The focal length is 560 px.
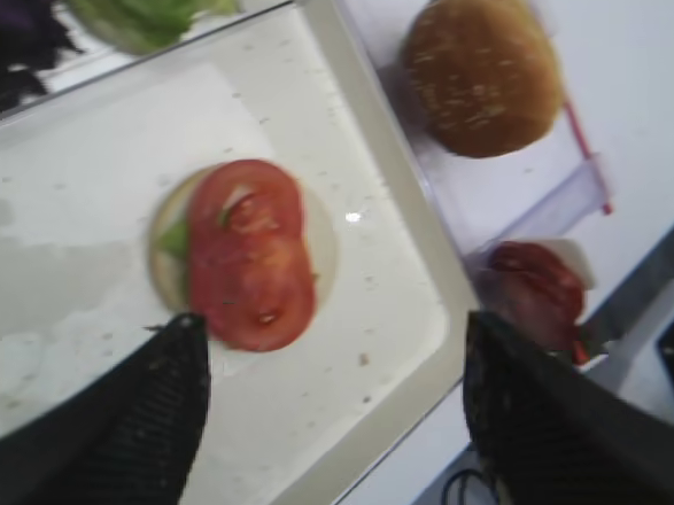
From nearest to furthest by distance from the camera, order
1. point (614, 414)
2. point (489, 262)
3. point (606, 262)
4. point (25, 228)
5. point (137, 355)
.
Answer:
1. point (614, 414)
2. point (137, 355)
3. point (25, 228)
4. point (489, 262)
5. point (606, 262)

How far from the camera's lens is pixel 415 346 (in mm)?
348

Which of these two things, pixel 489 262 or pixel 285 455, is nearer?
pixel 285 455

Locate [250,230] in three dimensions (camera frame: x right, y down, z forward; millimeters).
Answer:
(-40, -10, 258)

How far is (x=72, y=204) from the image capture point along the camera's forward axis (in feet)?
0.796

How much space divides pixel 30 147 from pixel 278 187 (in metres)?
0.106

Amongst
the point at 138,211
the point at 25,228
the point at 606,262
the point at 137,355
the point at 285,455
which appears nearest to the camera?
the point at 137,355

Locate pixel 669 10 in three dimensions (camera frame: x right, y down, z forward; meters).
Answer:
(0.293, -0.213, 0.489)

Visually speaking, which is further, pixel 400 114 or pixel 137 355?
pixel 400 114

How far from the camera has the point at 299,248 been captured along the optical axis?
0.272 m

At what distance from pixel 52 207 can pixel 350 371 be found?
176mm

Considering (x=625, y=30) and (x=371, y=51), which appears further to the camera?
(x=625, y=30)

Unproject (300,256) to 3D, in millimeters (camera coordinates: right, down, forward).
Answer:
(-18, 2, 272)

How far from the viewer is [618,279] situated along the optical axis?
46.3cm

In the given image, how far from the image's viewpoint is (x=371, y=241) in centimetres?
32.8

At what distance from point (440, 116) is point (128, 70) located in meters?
0.157

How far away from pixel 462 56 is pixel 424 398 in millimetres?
191

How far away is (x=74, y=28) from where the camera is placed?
23.9 centimetres

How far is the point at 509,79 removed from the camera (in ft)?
0.882

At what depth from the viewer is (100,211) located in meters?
0.249

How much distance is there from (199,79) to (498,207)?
21.9 centimetres

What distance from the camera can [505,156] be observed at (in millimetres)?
390

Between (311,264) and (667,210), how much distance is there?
37.4cm
